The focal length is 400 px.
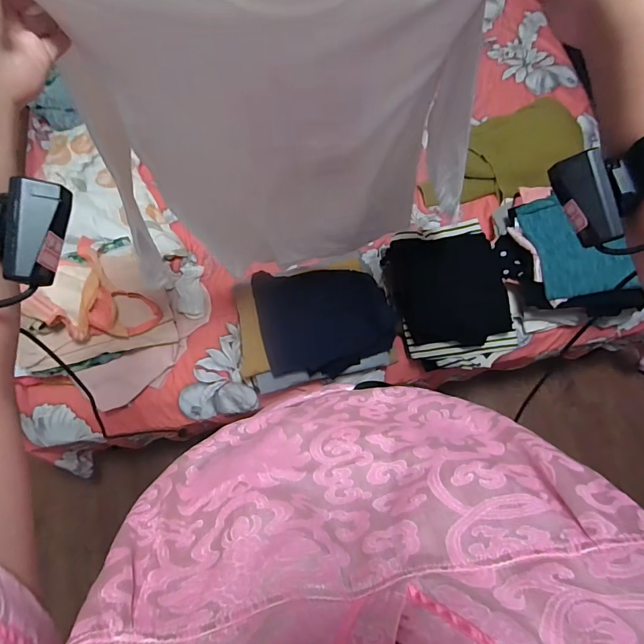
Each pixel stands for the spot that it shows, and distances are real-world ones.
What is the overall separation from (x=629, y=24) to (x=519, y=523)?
335mm

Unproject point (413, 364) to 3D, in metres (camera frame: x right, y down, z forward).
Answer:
(0.229, 0.105, 0.996)

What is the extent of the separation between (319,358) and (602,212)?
27.78 inches

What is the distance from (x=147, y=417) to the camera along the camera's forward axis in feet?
3.288

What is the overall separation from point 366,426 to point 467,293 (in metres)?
0.645

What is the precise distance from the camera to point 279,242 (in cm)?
76.3

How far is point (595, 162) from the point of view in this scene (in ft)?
0.961

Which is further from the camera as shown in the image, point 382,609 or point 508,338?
point 508,338

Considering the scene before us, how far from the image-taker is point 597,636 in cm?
17.5

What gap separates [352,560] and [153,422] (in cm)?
89.1

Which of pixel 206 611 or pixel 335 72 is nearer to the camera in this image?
pixel 206 611

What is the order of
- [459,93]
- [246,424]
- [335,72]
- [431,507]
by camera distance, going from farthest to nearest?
[459,93] > [335,72] > [246,424] > [431,507]

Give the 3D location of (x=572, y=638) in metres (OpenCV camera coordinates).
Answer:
(0.114, 0.144, 0.182)

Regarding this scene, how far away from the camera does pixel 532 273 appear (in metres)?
0.878

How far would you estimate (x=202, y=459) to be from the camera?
347mm

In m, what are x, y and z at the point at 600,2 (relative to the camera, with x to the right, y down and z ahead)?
(0.192, -0.221, 0.276)

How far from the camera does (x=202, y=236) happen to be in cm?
69.8

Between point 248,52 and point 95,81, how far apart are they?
164 millimetres

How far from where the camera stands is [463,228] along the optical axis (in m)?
0.949

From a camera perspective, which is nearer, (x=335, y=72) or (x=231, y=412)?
(x=335, y=72)

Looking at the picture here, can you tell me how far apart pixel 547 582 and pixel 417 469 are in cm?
10.6

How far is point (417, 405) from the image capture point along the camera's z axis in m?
0.383

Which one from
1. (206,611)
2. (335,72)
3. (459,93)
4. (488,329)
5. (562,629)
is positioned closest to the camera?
(562,629)
